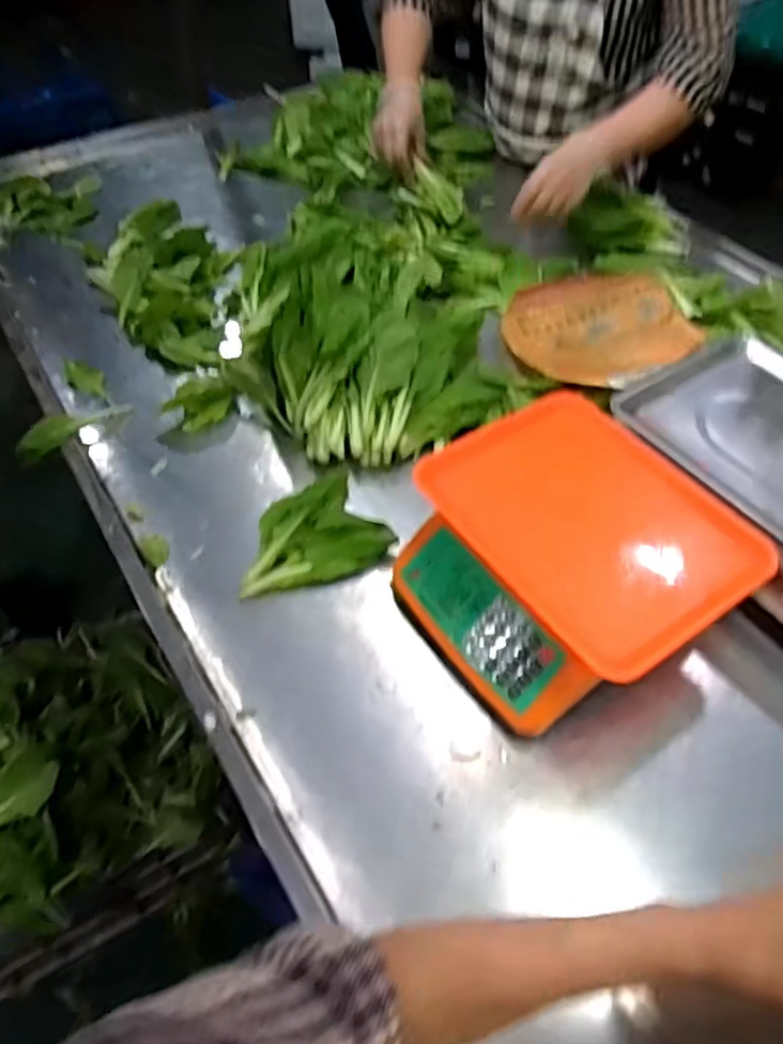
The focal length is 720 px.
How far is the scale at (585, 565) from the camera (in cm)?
73.6
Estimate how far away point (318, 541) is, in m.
0.798
